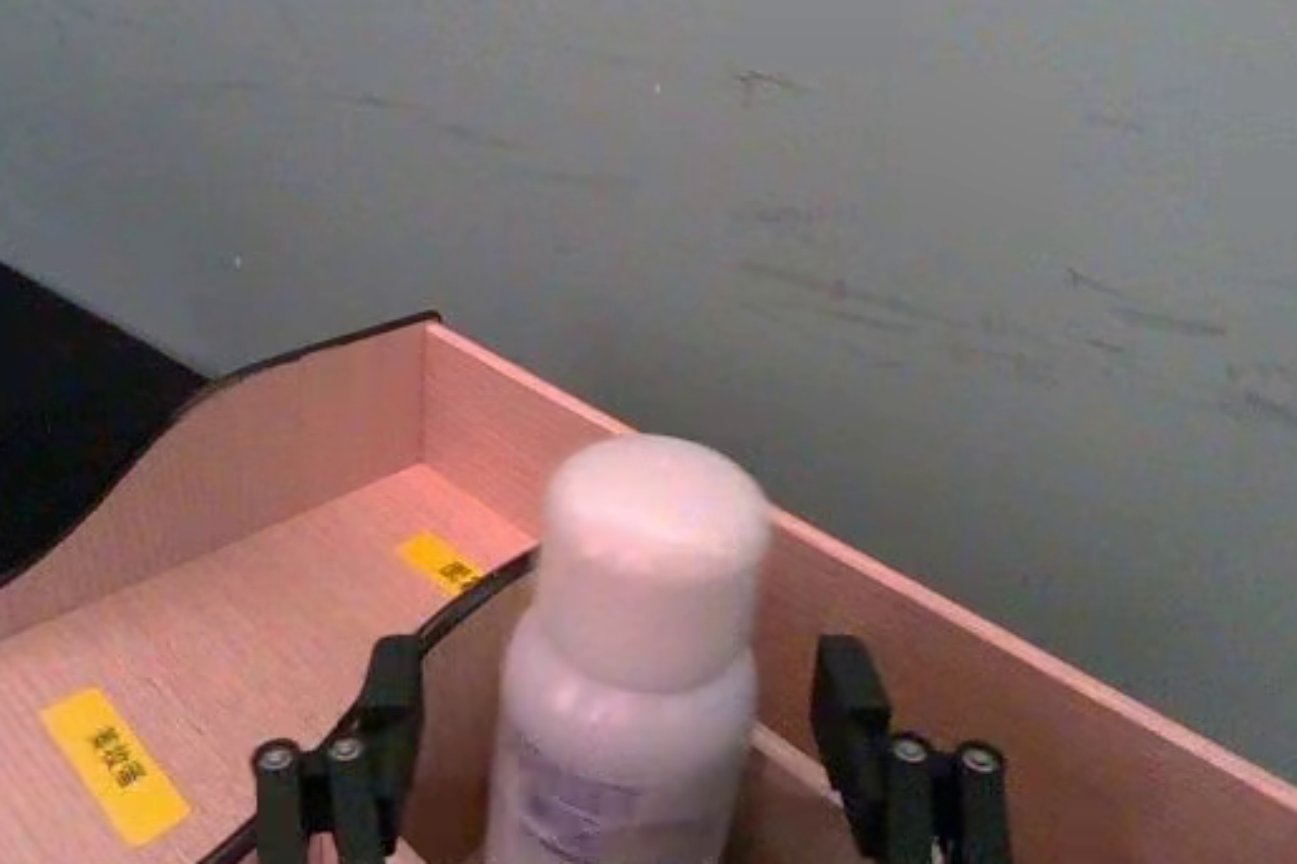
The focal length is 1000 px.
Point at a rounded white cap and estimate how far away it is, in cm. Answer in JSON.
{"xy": [656, 540], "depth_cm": 14.2}
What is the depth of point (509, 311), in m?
0.41
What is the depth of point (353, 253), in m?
0.45
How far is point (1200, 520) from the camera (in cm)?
27.2
